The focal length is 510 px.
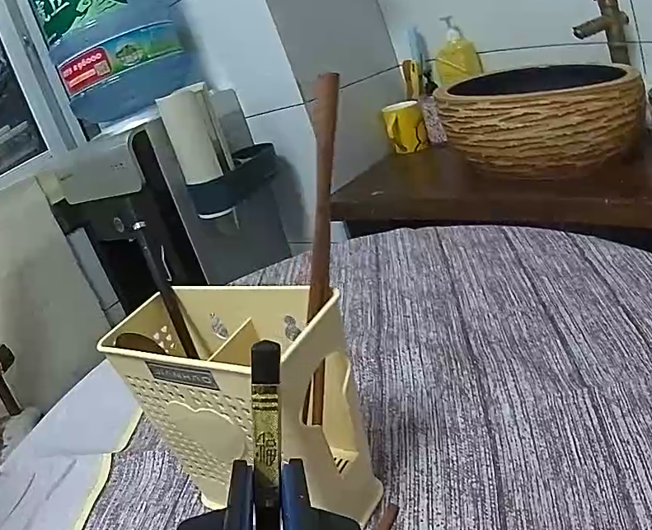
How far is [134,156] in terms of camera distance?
81.1cm

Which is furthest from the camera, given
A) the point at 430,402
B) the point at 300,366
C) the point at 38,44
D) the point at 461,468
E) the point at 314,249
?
the point at 38,44

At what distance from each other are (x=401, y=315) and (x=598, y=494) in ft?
0.918

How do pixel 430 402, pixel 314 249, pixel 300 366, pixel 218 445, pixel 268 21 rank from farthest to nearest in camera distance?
pixel 268 21
pixel 430 402
pixel 218 445
pixel 314 249
pixel 300 366

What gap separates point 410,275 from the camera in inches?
22.81

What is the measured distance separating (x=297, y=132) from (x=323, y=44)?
19.9 cm

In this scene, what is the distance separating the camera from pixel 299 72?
2.998 feet

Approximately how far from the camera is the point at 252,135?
1.030 m

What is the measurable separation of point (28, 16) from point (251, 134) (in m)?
0.632

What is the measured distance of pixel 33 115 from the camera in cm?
99.4

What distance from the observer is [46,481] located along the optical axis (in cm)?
40.3

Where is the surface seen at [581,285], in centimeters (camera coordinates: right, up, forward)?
(25.8, -1.2, 46.6)

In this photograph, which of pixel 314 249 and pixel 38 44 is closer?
pixel 314 249

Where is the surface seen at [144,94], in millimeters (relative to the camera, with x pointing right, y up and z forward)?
(-334, 338, 893)

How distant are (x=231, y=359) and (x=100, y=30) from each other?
0.788 meters

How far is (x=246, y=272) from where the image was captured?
40.67 inches

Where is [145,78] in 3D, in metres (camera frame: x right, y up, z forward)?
(-0.327, 0.364, 0.874)

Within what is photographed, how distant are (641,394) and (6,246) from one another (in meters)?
1.103

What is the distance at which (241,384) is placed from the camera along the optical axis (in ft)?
0.740

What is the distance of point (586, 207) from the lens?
64.4cm

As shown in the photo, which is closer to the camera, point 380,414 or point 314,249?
point 314,249

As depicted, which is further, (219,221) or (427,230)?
(219,221)

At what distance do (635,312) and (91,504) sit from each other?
1.700ft
